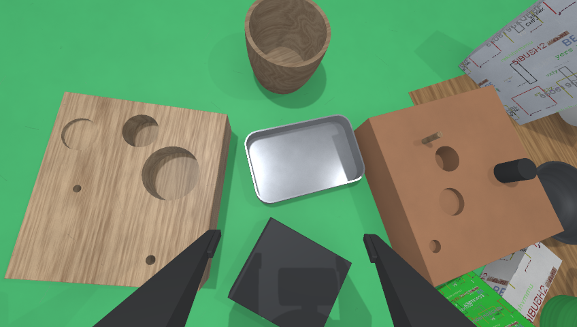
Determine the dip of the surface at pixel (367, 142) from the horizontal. ~90 deg
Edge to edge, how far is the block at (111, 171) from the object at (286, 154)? ~0.02 metres
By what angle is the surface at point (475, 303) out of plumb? ~53 deg
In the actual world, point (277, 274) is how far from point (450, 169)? ~0.23 metres
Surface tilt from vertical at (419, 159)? ~90 deg
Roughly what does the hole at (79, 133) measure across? ~0.03 metres
